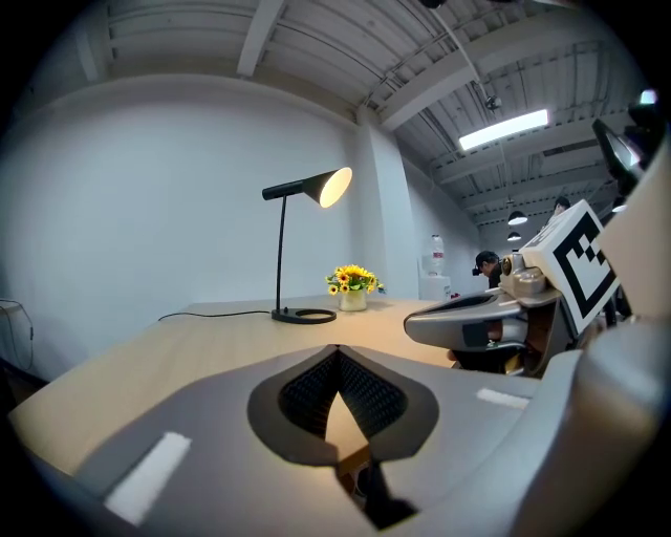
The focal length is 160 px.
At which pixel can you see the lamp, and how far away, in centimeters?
(305, 188), 48.0 centimeters

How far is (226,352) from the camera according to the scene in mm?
229

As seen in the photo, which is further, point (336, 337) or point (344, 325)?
point (344, 325)

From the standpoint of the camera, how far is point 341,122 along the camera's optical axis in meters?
1.420

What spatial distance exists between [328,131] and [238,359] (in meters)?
1.925

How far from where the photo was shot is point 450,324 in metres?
0.105

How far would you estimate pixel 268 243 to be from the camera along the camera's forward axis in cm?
96.7

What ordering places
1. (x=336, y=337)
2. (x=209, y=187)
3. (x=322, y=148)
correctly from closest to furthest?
1. (x=336, y=337)
2. (x=209, y=187)
3. (x=322, y=148)

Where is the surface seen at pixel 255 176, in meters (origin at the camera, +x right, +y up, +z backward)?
(-0.547, 0.631, -0.939)

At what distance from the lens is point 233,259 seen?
33.24 inches

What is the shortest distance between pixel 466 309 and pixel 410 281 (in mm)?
1420

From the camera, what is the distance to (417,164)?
2274mm

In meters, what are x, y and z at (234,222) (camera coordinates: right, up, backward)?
(-0.614, 0.276, -0.857)

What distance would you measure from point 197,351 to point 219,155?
1219 millimetres

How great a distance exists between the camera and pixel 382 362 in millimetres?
79

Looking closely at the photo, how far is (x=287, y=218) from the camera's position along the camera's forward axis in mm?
1049

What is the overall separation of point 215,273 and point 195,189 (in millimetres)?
547

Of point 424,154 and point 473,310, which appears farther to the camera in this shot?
point 424,154
